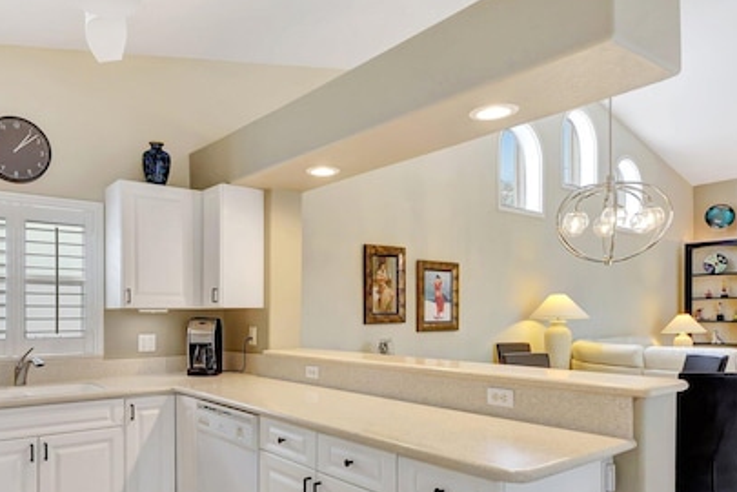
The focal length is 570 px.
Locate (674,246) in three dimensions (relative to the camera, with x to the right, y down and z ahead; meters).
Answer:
(4.57, 0.05, 9.23)

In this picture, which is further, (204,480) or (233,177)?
(233,177)

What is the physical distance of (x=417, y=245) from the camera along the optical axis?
5.44m

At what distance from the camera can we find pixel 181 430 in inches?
125

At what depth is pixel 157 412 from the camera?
3144 millimetres

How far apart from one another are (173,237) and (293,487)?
1.95m

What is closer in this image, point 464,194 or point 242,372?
point 242,372

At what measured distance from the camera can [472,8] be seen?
7.40 feet

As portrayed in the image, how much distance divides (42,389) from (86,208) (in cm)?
116

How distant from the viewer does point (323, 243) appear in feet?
15.2

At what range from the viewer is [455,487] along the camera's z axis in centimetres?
177

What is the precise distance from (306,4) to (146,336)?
2.34 metres

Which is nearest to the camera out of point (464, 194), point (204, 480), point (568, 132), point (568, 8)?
point (568, 8)

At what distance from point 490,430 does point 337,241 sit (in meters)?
2.73

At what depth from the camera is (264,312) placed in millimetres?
3878

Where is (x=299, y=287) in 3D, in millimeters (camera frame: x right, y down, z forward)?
(-496, 294, 4007)

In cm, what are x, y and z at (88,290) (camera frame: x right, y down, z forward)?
(-181, 29, 353)

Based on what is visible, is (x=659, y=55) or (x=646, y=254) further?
(x=646, y=254)

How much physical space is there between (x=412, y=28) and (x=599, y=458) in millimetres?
2934

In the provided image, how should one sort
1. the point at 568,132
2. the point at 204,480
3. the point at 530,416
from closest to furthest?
the point at 530,416 → the point at 204,480 → the point at 568,132

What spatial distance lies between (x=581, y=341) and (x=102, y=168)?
5.26m

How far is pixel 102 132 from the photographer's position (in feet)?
12.2

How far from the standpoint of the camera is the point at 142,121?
3909mm
